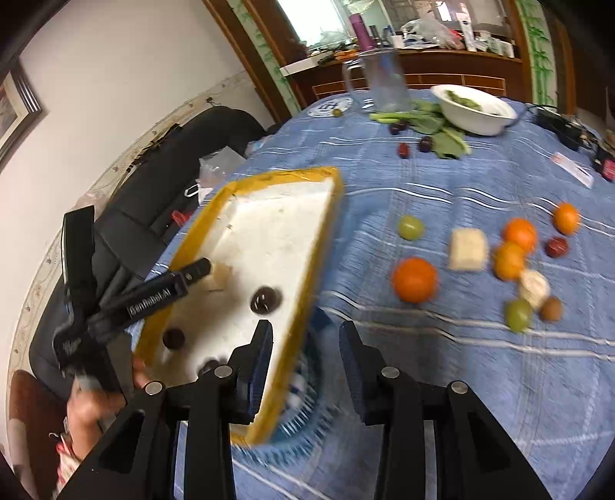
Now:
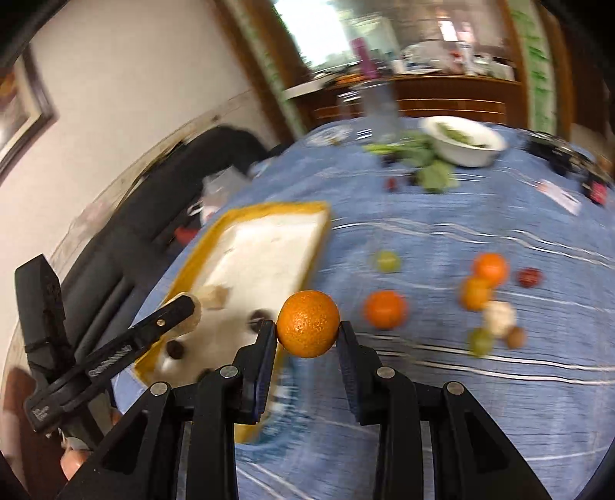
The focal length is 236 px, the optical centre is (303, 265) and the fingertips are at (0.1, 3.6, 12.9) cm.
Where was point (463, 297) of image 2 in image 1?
[494, 266]
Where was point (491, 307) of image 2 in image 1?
[524, 276]
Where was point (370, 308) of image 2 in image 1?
[398, 278]
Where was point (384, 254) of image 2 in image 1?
[406, 219]
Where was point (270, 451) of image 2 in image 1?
[288, 451]
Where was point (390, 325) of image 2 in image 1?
[421, 297]
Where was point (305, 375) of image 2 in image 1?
[326, 362]
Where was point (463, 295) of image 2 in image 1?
[493, 263]
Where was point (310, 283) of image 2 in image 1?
[325, 254]
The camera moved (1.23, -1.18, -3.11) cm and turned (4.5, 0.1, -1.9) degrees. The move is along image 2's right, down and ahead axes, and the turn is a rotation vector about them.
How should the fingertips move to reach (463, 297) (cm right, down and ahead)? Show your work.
Same point in image 1: (494, 266)
Lens distortion: too large to triangulate
Depth ≈ 17.6 cm
Right of the camera ≈ 14.4 cm
Down from the camera ≈ 2.9 cm
Offset = (right, down, depth) - fingertips = (14.4, 2.9, 17.6) - (0.1, 3.6, 12.9) = (14.3, -0.7, 4.7) cm
Between the fingers? no
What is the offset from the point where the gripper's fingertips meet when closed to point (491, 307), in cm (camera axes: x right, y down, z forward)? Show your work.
Same point in image 1: (524, 276)
Lens distortion: too large to triangulate
Depth ≈ 15.7 cm
Right of the camera ≈ 16.5 cm
Down from the camera ≈ 3.7 cm
Offset = (right, down, depth) - fingertips = (16.5, 3.7, 15.7) - (0.1, 3.6, 12.9) = (16.4, 0.1, 2.8) cm
Between the fingers? no
